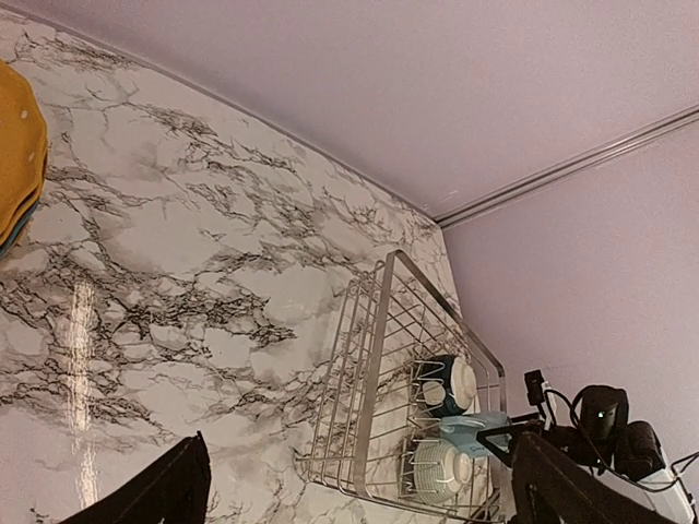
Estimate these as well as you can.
how much behind the surface at [243, 457] is the surface at [546, 93]
Answer in cm. Roughly is fine. Return JSON.
Answer:
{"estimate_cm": 24}
What distance is the surface at [251, 183] from the camera at, in cm? Roughly is fine. Return JSON.
Answer:
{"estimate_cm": 46}
Tell me the distance between the camera and the surface at [288, 358]. Answer in cm. Roughly is fine. Return JSON.
Answer:
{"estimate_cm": 41}
How far is it from the surface at [243, 457] over to the surface at [659, 206], in cm? Roughly is fine. Return JSON.
Answer:
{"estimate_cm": 94}
